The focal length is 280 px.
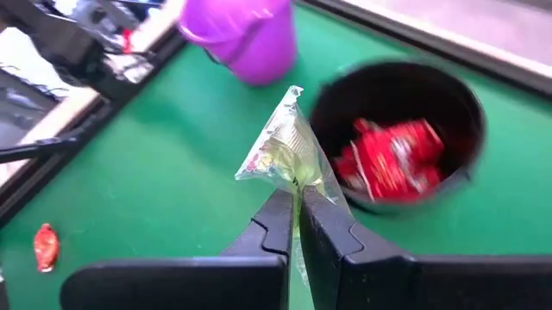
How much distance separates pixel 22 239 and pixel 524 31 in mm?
1852

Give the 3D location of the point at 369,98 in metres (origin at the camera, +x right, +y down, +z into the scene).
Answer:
(0.104, -0.061, 0.311)

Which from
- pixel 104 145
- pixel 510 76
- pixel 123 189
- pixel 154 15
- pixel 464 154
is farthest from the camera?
pixel 154 15

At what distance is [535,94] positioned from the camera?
12.64 inches

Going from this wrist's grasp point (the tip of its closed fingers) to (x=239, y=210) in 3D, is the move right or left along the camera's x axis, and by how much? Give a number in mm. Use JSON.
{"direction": "left", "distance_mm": 61}

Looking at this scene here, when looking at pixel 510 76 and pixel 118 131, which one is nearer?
pixel 510 76

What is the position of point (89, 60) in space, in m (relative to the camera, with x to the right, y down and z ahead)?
(-0.316, -0.158, 0.473)

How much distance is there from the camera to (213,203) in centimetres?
40.5

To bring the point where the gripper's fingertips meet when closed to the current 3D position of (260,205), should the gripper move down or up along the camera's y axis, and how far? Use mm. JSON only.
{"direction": "down", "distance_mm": 51}

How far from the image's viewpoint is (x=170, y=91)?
538 mm

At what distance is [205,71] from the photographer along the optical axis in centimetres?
52.7

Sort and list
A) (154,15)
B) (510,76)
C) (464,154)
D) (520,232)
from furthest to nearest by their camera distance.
1. (154,15)
2. (510,76)
3. (520,232)
4. (464,154)

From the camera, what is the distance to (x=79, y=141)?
1.784 ft

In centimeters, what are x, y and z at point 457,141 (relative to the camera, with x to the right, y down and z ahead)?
(17.1, -1.1, 26.2)

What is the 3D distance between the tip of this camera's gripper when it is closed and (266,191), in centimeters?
27.9

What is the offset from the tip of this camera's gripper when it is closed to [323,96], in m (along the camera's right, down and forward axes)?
(0.038, -0.077, 0.175)

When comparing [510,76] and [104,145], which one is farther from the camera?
[104,145]

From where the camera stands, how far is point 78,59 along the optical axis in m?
0.452

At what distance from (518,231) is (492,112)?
0.138 meters

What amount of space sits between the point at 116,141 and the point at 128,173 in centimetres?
8.8

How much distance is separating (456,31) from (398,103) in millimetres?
1369

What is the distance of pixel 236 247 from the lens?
6.2cm

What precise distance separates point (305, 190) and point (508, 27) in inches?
65.70

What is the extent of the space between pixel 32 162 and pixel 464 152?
73.1 centimetres

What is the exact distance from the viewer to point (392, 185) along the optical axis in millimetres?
275

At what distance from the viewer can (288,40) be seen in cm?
39.6
